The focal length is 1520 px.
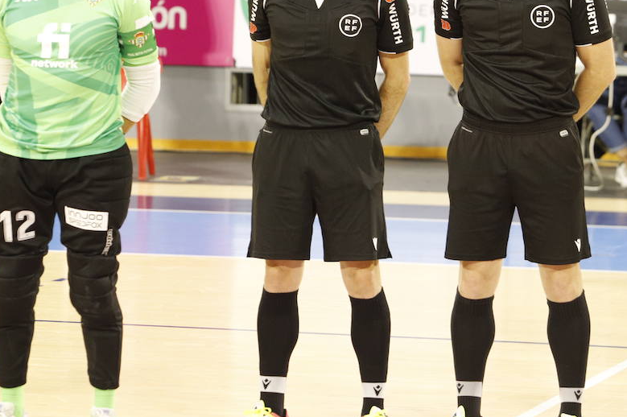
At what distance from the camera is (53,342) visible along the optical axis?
8.00 m

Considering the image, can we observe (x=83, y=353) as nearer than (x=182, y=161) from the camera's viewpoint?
Yes

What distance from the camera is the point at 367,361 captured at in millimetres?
6066

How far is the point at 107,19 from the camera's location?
589cm

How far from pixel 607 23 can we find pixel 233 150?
39.2ft

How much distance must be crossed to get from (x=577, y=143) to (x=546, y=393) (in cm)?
154

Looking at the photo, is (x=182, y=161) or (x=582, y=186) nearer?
(x=582, y=186)

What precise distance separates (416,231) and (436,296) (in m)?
2.70

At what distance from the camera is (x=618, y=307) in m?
9.11

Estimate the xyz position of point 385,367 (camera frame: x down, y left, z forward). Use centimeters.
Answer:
(63, -29, 609)

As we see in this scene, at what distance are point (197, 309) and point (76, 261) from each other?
3.01 metres

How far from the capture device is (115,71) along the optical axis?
5979mm

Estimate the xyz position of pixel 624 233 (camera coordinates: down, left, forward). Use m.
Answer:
(0.20, -2.52, 12.22)

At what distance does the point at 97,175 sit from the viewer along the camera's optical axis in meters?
5.90

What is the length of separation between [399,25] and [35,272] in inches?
68.3

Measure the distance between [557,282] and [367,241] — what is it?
765mm

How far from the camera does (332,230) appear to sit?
6001 millimetres

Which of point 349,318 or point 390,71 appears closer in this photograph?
point 390,71

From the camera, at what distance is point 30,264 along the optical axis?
19.7 ft

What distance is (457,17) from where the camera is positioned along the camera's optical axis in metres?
6.05

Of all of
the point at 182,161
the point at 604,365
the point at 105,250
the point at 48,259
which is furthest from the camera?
the point at 182,161

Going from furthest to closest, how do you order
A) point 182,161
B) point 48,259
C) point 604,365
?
point 182,161
point 48,259
point 604,365

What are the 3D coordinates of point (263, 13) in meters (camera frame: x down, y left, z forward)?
(-0.78, 0.20, 6.10)
